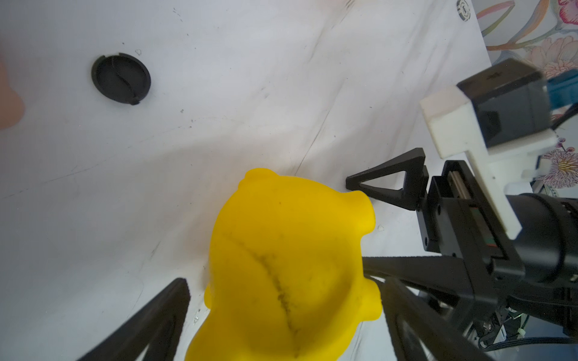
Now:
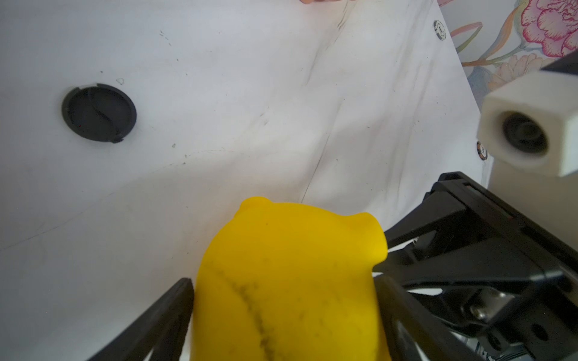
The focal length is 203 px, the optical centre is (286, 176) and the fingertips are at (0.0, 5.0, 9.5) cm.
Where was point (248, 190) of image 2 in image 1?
[248, 156]
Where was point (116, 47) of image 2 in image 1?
[136, 22]
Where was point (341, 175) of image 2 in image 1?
[339, 151]
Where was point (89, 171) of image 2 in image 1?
[112, 126]
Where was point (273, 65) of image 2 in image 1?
[276, 42]
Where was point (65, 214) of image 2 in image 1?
[93, 160]
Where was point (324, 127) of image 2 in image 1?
[324, 104]
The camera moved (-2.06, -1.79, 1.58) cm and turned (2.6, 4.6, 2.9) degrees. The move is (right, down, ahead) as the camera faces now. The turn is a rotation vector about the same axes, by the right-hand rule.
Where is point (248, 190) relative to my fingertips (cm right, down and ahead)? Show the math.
In image 1: (248, 156)
Lens distortion: small, but non-square pixels can throw off triangulation
Estimated depth ≈ 17.2 cm
Right of the camera = (x - centre x) * depth / focal length = (248 - 286) * 17.2 / 203 = -3.2 cm
Down from the camera = (y - centre y) * depth / focal length = (190 - 176) * 17.2 / 203 = 1.2 cm
From the fingertips = (right, down, depth) - fingertips = (-3.2, 1.2, 17.2) - (0.0, 5.0, 9.5) = (-3.2, -3.8, 7.7) cm
Between the fingers? no
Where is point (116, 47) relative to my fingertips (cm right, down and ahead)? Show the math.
In image 1: (136, 22)
Lens distortion: small, but non-square pixels can throw off triangulation
Estimated depth ≈ 14.2 cm
Right of the camera ≈ -11.9 cm
Down from the camera ≈ -8.5 cm
From the fingertips = (right, down, depth) - fingertips = (-11.9, -8.5, 14.2) - (0.0, 5.0, 9.5) = (-11.9, -13.5, 4.7) cm
Between the fingers? no
